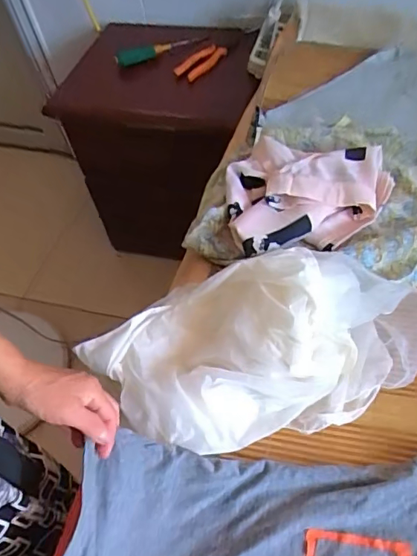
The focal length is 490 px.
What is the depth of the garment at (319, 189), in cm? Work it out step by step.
Endpoints: (225, 189), (392, 189)
True size ≈ 23.4 cm
Apparent size = 392 - 225 = 167 px
Distance from the camera = focal length · true size / apparent size = 490 · 23.4 / 167 = 68.7 cm
